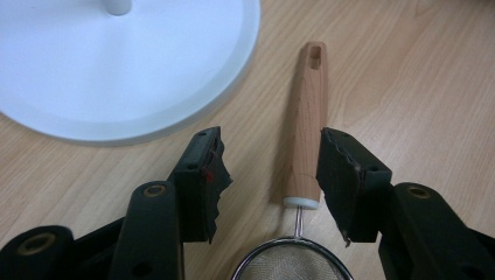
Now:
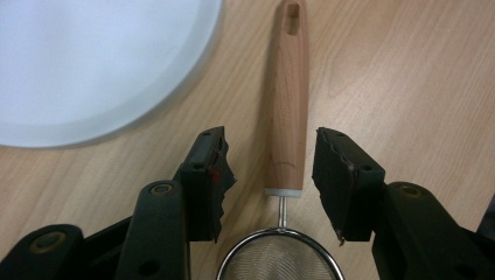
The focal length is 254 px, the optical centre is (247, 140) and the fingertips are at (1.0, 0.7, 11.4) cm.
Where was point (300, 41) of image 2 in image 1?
[321, 74]
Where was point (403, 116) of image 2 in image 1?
[411, 149]
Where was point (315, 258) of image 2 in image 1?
[328, 268]
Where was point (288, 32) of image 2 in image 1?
[311, 67]
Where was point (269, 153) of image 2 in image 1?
[289, 166]
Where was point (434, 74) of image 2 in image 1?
[438, 115]
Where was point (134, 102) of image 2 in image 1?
[172, 110]
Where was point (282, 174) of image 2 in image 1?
[301, 184]
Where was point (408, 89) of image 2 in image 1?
[414, 126]
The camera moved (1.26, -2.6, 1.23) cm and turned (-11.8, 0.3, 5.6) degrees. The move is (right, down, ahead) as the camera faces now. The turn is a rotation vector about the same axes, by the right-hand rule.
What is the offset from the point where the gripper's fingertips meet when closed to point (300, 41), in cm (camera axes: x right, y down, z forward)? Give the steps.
In image 1: (321, 74)
Lens distortion: small
Without the rotation = (321, 74) rotated by (11.8, -0.3, -5.6) degrees = (316, 7)
Disparity in y = 7 - 41 = -34 px
Pixels from centre = 7 - 140 = -133 px
Depth = (focal length * move down - pixels from centre * move ahead) / disparity = (254 * (-2.6) - (-133) * 1.23) / (-34) = (-660.4 - (-163.59)) / (-34) = -496.81 / (-34) = 14.6 cm
Right of the camera = (x - centre x) * depth / focal length = (300 - 247) * 14.6 / 254 = 3.0 cm
Down from the camera = (y - centre y) * depth / focal length = (41 - 140) * 14.6 / 254 = -5.7 cm
From the fingertips = (right, down, depth) - fingertips = (3.0, -5.7, 14.6) - (1.0, 0.7, 11.4) = (2.0, -6.4, 3.2) cm
Would the fingertips close on that exact spot? no
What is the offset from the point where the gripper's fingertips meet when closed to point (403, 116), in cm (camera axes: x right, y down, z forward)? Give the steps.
In image 1: (411, 149)
Lens distortion: small
Without the rotation = (411, 149) rotated by (11.8, -0.3, -5.6) degrees = (410, 80)
Disparity in y = 80 - 116 = -36 px
Pixels from centre = 80 - 140 = -60 px
Depth = (focal length * move down - pixels from centre * move ahead) / disparity = (254 * (-2.6) - (-60) * 1.23) / (-36) = (-660.4 - (-73.8)) / (-36) = -586.6 / (-36) = 16.3 cm
Right of the camera = (x - centre x) * depth / focal length = (403 - 247) * 16.3 / 254 = 10.0 cm
Down from the camera = (y - centre y) * depth / focal length = (116 - 140) * 16.3 / 254 = -1.5 cm
From the fingertips = (right, down, depth) - fingertips = (10.0, -1.5, 16.3) - (1.0, 0.7, 11.4) = (9.0, -2.2, 4.9) cm
Would the fingertips close on that exact spot? no
